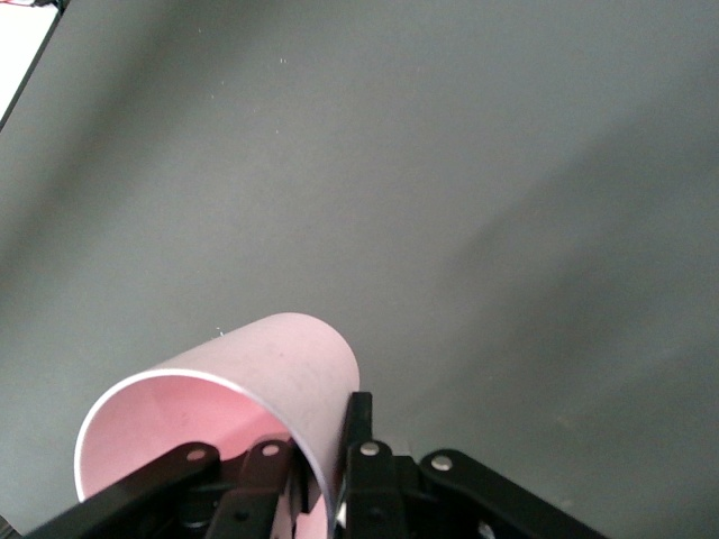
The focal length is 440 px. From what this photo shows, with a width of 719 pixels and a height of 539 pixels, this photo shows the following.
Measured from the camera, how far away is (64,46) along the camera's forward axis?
0.56 m

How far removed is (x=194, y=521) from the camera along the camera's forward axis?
0.328 ft

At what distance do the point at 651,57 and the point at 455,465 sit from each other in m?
0.51

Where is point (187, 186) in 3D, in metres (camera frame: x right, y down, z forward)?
(-0.239, -0.115, 0.591)

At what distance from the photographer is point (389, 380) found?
2.082 ft

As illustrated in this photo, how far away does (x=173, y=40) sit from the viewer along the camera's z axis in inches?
20.78

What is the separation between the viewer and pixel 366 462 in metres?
0.11

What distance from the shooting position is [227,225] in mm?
599

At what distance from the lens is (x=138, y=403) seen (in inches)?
5.79

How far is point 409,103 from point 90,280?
0.55m

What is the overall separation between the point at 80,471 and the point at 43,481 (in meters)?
0.99

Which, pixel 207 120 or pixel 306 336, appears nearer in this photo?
pixel 306 336

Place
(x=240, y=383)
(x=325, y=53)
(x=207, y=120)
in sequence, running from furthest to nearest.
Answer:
(x=207, y=120) > (x=325, y=53) > (x=240, y=383)

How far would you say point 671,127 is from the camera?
460mm

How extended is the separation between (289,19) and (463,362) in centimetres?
48.3

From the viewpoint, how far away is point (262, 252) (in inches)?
23.73

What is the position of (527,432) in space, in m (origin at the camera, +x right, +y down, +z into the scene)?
(0.237, 0.232, 0.620)

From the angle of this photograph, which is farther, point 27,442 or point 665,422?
point 27,442

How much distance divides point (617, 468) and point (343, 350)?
24.74 inches

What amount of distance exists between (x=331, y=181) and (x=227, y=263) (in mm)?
197

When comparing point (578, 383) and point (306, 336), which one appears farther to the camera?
point (578, 383)

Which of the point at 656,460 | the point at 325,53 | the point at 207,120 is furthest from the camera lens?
the point at 656,460

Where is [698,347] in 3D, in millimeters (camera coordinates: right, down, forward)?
(416, 95, 534)
